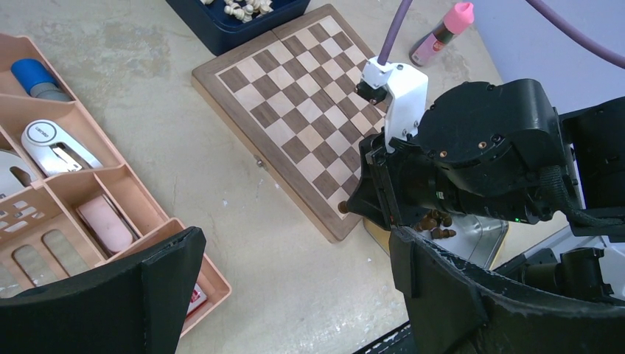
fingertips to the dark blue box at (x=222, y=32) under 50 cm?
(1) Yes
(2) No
(1) Yes
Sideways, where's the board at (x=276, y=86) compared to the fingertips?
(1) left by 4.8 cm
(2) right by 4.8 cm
(1) left by 4.8 cm
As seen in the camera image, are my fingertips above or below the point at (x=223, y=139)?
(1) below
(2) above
(1) below
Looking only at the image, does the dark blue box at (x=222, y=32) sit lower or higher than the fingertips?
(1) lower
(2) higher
(2) higher
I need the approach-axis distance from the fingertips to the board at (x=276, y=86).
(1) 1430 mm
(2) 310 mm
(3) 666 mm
(2) 310 mm
